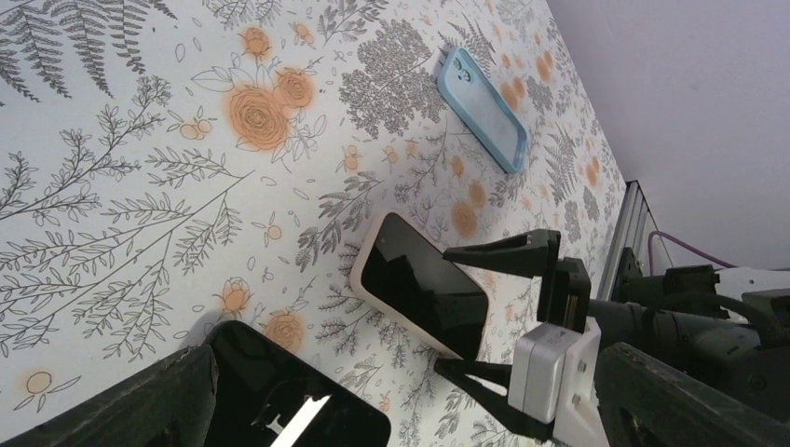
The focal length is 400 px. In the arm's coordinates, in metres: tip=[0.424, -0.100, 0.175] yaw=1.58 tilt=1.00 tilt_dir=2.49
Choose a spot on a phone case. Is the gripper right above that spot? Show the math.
Phone case: at (355, 278)
Where the gripper would land: (190, 355)
Offset right in the image ≈ 0.104 m
Offset up in the image ≈ 0.050 m
Image right, in the arm's axes = (cos(yaw), sin(yaw)) = (cos(1.58), sin(1.58)) = (-0.009, 1.000)
Image up, in the arm's axes = (-sin(yaw), cos(yaw)) = (-1.000, -0.009)
Move = offset right * image right + offset up * image up = 0.104 * (-0.009, 1.000) + 0.050 * (-1.000, -0.009) = (-0.051, 0.104) m
Target = tip + move = (0.424, -0.100) + (-0.051, 0.104) = (0.373, 0.004) m
Distance to move = sqrt((-0.051)^2 + 0.104^2) = 0.116 m
Lined up (within 0.02 m)? 0.116 >= 0.02, so no
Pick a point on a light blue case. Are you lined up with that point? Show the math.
Light blue case: at (468, 90)
Where the gripper would land: (190, 355)
Offset right in the image ≈ 0.259 m
Offset up in the image ≈ 0.278 m
Image right, in the arm's axes = (cos(yaw), sin(yaw)) = (cos(1.58), sin(1.58)) = (-0.009, 1.000)
Image up, in the arm's axes = (-sin(yaw), cos(yaw)) = (-1.000, -0.009)
Move = offset right * image right + offset up * image up = 0.259 * (-0.009, 1.000) + 0.278 * (-1.000, -0.009) = (-0.280, 0.256) m
Target = tip + move = (0.424, -0.100) + (-0.280, 0.256) = (0.144, 0.156) m
Distance to move = sqrt((-0.280)^2 + 0.256^2) = 0.379 m
Lined up (within 0.02 m)? 0.379 >= 0.02, so no
